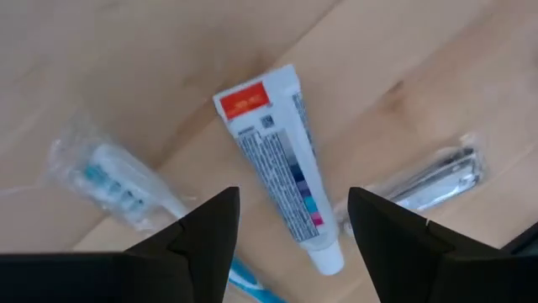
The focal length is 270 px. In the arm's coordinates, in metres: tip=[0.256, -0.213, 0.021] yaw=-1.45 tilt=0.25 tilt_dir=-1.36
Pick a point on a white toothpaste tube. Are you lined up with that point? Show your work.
White toothpaste tube: pixel (282, 182)
Spot straight below the gripper: (285, 186)
Error right in the picture ≈ -0.002 m
Error up in the picture ≈ 0.001 m
Picture right, in the arm's axes = (cos(yaw), sin(yaw)) = (cos(-1.45), sin(-1.45)) = (0.121, -0.993)
Picture up, in the arm's axes = (-sin(yaw), cos(yaw)) = (0.993, 0.121)
Move = error right * picture right + error up * picture up = -0.002 * (0.121, -0.993) + 0.001 * (0.993, 0.121) = (0.001, 0.002) m
Goal = tip + move = (0.256, -0.213) + (0.001, 0.002) = (0.257, -0.211) m
Length of the move = sqrt(0.001^2 + 0.002^2) = 0.002 m
Lined up (within 0.02 m)? 0.002 < 0.02, so yes
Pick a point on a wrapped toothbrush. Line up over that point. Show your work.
Wrapped toothbrush: pixel (110, 182)
Spot straight below the gripper: (285, 186)
Error right in the picture ≈ -0.074 m
Error up in the picture ≈ 0.006 m
Picture right, in the arm's axes = (cos(yaw), sin(yaw)) = (cos(-1.45), sin(-1.45)) = (0.121, -0.993)
Picture up, in the arm's axes = (-sin(yaw), cos(yaw)) = (0.993, 0.121)
Move = error right * picture right + error up * picture up = -0.074 * (0.121, -0.993) + 0.006 * (0.993, 0.121) = (-0.003, 0.074) m
Goal = tip + move = (0.256, -0.213) + (-0.003, 0.074) = (0.253, -0.139) m
Length of the move = sqrt((-0.003)^2 + 0.074^2) = 0.074 m
Lined up before moving (within 0.02 m)? 0.074 >= 0.02, so no
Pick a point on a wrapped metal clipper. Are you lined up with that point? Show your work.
Wrapped metal clipper: pixel (437, 172)
Spot straight below the gripper: (285, 186)
Error right in the picture ≈ 0.084 m
Error up in the picture ≈ -0.002 m
Picture right, in the arm's axes = (cos(yaw), sin(yaw)) = (cos(-1.45), sin(-1.45)) = (0.121, -0.993)
Picture up, in the arm's axes = (-sin(yaw), cos(yaw)) = (0.993, 0.121)
Move = error right * picture right + error up * picture up = 0.084 * (0.121, -0.993) + (-0.002) * (0.993, 0.121) = (0.008, -0.084) m
Goal = tip + move = (0.256, -0.213) + (0.008, -0.084) = (0.264, -0.297) m
Length of the move = sqrt(0.008^2 + (-0.084)^2) = 0.084 m
Lined up (within 0.02 m)? 0.084 >= 0.02, so no
